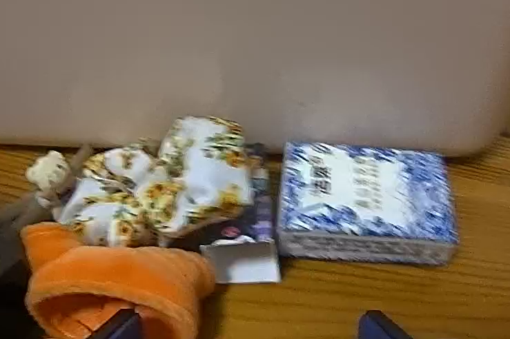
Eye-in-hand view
Query: Going by the image alone, is the blue-and-white tissue pack on the right or the left of the orange plush cloth at 81,284?
Result: right
Query: Compared with 9 cm, is the blue-and-white tissue pack wider?
Result: No.
Query: On screen, is the orange plush cloth at 81,284 positioned down or up compared with the blue-and-white tissue pack?
Result: down
